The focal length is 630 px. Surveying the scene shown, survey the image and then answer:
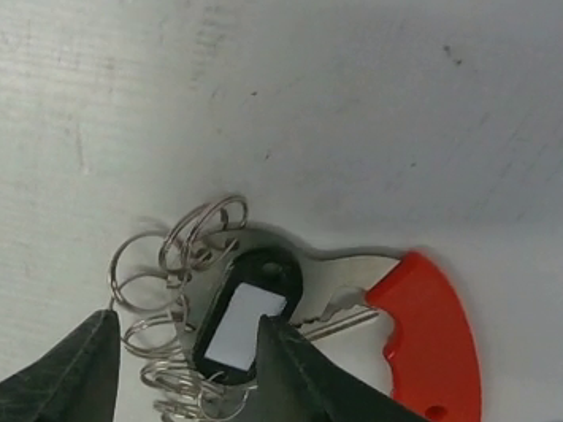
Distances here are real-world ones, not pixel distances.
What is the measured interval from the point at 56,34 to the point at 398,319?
0.405ft

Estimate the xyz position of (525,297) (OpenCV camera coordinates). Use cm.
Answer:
(7.1, 2.5, 19.1)

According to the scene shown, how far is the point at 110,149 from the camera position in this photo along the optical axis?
0.520 feet

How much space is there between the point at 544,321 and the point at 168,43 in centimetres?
13.7

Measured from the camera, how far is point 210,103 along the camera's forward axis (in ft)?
0.502

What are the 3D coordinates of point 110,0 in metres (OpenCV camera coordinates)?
(-0.038, -0.047, 0.138)

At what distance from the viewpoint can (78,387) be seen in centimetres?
9.1

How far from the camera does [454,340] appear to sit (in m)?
0.194

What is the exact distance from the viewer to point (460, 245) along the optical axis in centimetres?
17.9

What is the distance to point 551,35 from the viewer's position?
5.85 inches

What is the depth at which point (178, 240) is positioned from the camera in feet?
0.574

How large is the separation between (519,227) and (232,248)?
7.8cm

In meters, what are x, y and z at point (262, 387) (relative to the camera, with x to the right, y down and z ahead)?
(-0.004, 0.037, 0.130)

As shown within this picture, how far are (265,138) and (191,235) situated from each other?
36 millimetres

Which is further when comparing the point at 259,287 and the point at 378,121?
the point at 259,287

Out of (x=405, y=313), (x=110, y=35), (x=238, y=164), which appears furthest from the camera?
(x=405, y=313)

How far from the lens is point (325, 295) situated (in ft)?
0.614

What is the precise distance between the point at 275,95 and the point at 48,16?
0.056 metres

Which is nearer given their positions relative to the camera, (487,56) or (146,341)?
(487,56)

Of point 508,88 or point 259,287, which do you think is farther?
point 259,287

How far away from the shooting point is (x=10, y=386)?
0.294 feet

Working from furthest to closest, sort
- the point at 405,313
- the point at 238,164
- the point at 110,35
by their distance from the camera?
1. the point at 405,313
2. the point at 238,164
3. the point at 110,35

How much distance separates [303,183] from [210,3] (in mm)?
52
